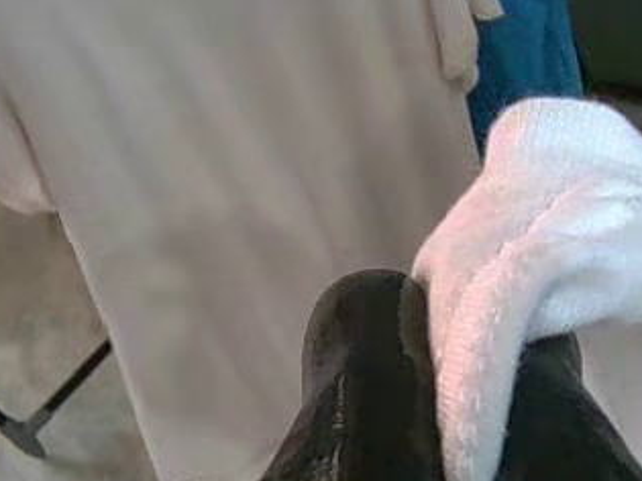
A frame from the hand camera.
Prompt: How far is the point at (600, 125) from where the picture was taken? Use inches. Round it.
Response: The camera is separated from the point at (600, 125) by 3 inches.

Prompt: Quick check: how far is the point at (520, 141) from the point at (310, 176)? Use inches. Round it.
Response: The real-world distance between the point at (520, 141) and the point at (310, 176) is approximately 27 inches.

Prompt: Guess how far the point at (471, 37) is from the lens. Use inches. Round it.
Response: The point at (471, 37) is at a depth of 28 inches.

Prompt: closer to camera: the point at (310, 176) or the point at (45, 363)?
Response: For the point at (310, 176) versus the point at (45, 363), closer to the camera is the point at (310, 176).

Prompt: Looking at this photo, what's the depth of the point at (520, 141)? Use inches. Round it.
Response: Measured from the camera, the point at (520, 141) is 3 inches away.

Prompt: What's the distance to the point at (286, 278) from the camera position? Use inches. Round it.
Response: From where the picture was taken, the point at (286, 278) is about 32 inches away.

